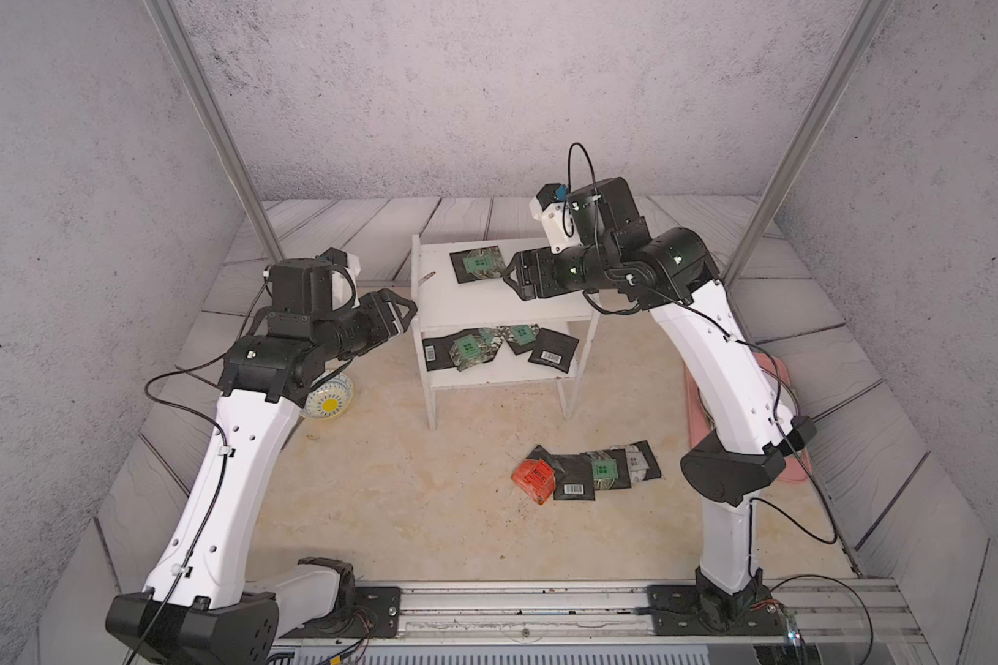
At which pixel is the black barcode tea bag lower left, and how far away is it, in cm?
(436, 351), 89.1 cm
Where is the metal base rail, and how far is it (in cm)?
(365, 622), 73.1 cm
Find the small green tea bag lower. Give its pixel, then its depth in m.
(521, 338), 0.908 m
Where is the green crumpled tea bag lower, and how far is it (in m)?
(479, 347), 0.887 m
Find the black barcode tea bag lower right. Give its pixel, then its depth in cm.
(550, 349), 89.2 cm
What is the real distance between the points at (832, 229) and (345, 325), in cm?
93.5
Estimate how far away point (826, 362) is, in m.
0.936
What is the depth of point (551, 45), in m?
0.844
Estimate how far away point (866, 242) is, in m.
0.823
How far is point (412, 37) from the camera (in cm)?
83.0
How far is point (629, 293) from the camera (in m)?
0.486
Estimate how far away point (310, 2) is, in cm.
78.9
